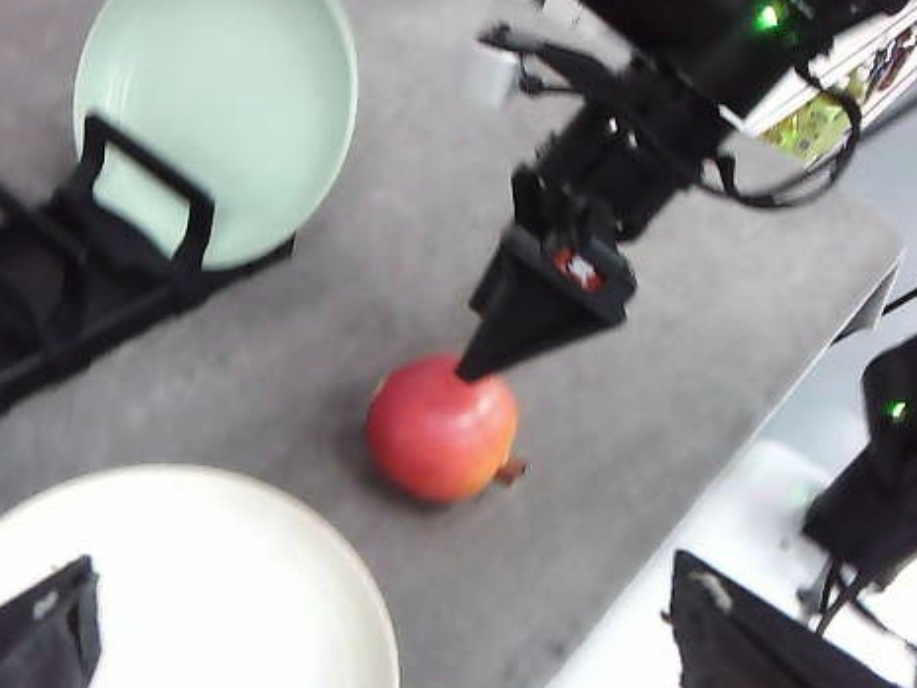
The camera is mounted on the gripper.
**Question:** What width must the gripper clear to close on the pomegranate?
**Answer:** approximately 0.082 metres

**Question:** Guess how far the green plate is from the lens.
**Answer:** approximately 0.572 metres

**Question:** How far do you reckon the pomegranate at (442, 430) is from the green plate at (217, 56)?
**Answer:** approximately 0.290 metres

